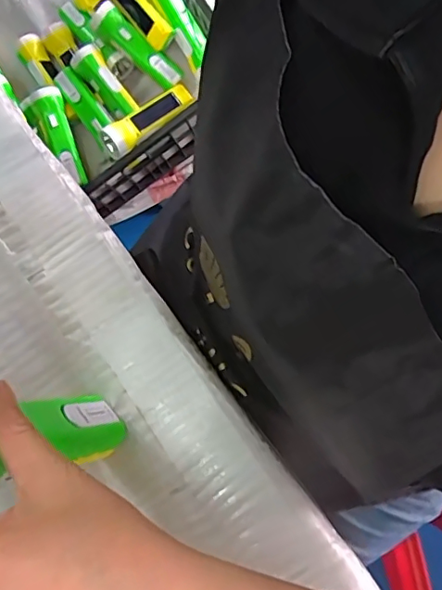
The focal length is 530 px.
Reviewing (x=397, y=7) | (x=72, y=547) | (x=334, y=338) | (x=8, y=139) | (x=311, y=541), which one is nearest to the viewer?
(x=397, y=7)

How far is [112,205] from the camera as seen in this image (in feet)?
3.001

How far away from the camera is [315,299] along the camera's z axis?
0.228 metres

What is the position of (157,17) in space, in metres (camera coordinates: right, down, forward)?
(-0.099, -0.431, 0.816)

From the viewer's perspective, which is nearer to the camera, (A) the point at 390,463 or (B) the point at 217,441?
(A) the point at 390,463

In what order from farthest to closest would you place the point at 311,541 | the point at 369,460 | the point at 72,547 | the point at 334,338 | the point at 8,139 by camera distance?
the point at 8,139 > the point at 311,541 > the point at 369,460 > the point at 334,338 > the point at 72,547

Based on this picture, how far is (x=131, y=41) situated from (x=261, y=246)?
742 millimetres

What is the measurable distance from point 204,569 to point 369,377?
0.103m

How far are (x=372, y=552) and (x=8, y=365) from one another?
1.311ft

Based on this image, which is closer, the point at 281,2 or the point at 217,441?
the point at 281,2

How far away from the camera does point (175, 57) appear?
2.860 ft

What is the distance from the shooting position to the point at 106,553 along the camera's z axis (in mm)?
206

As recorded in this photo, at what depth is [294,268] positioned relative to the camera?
0.751 feet

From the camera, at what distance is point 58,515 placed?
212mm

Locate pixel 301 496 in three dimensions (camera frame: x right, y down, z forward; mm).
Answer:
(55, 138, 370)

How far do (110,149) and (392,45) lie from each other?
2.469 feet

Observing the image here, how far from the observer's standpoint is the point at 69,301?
40.1 cm

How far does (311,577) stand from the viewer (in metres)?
0.349

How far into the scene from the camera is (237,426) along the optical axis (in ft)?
1.248

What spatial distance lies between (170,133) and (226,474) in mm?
580

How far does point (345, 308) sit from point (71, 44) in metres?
0.886

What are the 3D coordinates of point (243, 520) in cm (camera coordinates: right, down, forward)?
(1.5, 15.1, 36.0)
